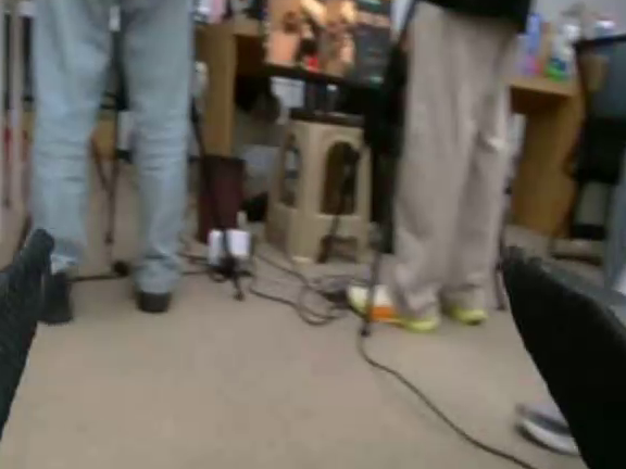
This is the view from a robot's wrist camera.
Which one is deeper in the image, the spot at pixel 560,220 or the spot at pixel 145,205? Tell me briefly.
Probably the spot at pixel 560,220.
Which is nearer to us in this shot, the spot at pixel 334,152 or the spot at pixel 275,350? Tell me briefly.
The spot at pixel 275,350, it seems.
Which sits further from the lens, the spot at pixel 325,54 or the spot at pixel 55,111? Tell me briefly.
The spot at pixel 325,54, it's more distant.
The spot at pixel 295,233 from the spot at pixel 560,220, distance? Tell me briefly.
Estimated: 6.8 ft.
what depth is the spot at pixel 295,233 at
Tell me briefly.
Its depth is about 6.7 ft.
